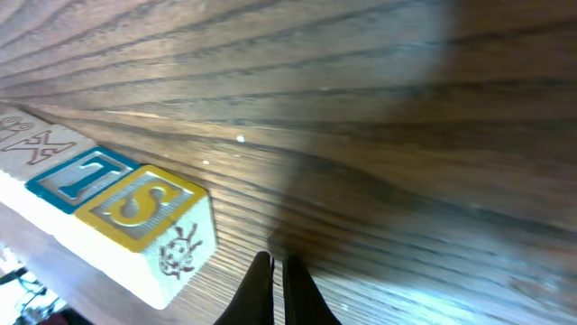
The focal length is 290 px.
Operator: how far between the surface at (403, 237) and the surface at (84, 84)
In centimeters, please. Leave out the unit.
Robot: 11.5
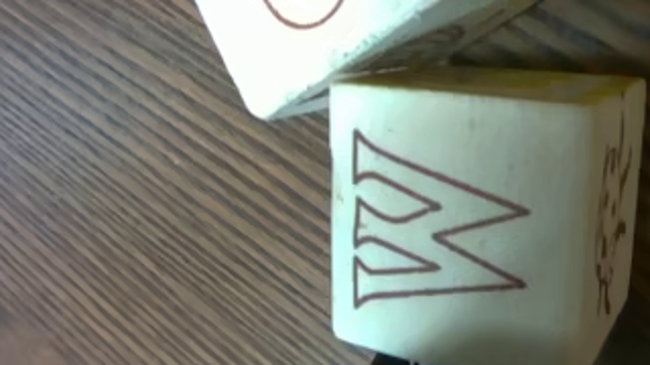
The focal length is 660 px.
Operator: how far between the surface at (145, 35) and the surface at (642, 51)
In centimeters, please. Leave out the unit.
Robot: 9.2
